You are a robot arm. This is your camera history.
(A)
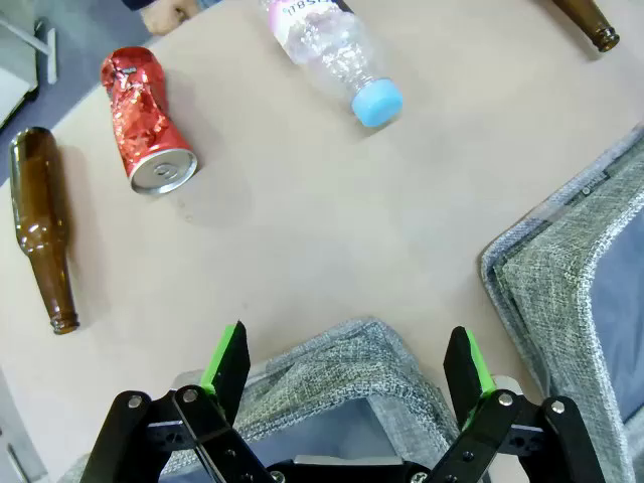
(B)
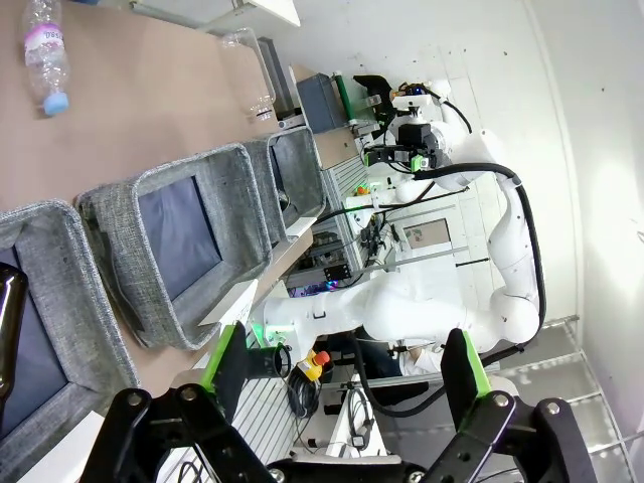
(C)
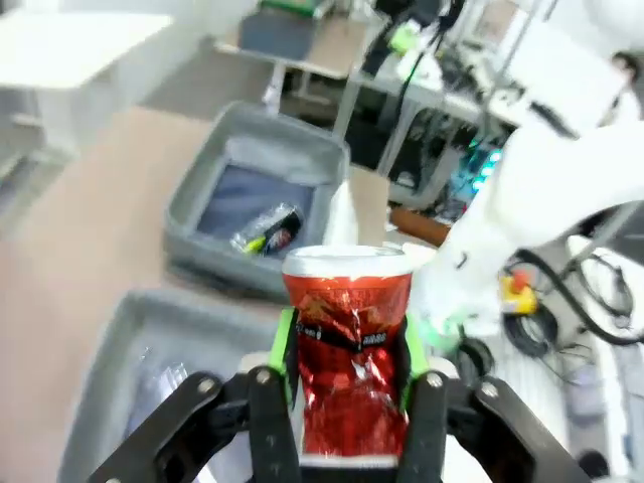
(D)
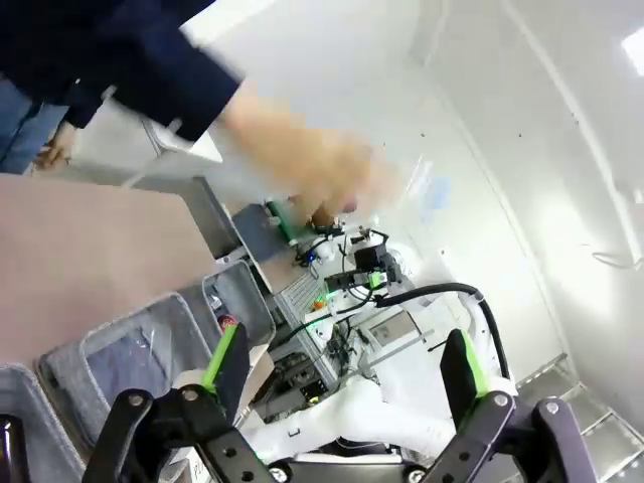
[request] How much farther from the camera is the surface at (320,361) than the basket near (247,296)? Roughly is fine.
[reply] Around 36 in.
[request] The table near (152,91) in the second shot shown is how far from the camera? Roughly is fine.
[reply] Around 24 in.
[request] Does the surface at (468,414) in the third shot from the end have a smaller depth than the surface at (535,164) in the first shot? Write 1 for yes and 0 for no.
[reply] 1
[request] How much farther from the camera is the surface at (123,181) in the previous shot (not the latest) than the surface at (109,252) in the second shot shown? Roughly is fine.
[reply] 10 in.
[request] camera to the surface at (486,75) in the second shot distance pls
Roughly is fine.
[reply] Around 91 in.
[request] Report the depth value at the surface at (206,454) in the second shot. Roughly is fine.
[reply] Around 3 in.
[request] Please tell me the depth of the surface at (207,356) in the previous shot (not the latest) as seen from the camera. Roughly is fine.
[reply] Around 16 in.
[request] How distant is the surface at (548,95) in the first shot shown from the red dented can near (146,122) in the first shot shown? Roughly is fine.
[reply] Around 12 in.
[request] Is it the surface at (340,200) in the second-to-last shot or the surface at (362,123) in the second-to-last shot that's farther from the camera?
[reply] The surface at (362,123) in the second-to-last shot.
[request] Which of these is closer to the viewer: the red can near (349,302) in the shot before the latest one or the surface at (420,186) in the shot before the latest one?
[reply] The red can near (349,302) in the shot before the latest one.
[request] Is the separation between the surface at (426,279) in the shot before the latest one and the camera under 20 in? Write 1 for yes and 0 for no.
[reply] 0
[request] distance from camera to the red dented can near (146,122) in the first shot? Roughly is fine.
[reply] Around 9 in.
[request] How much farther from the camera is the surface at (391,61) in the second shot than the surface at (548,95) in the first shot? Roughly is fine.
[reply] 90 in.
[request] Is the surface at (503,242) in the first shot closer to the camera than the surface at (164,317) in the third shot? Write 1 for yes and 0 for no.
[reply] 1
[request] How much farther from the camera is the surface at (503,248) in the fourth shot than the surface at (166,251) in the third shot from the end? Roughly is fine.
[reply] 83 in.
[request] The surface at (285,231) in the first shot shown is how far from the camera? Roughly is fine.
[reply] Around 10 in.
